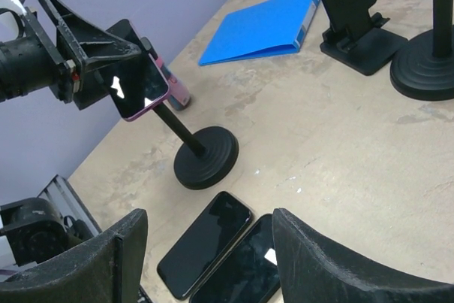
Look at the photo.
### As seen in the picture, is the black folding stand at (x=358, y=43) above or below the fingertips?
above

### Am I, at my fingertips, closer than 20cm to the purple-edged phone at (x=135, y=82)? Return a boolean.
false

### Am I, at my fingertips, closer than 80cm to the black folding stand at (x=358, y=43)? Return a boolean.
true

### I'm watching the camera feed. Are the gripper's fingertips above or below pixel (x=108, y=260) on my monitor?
above

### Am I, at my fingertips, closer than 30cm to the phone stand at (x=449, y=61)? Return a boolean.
false

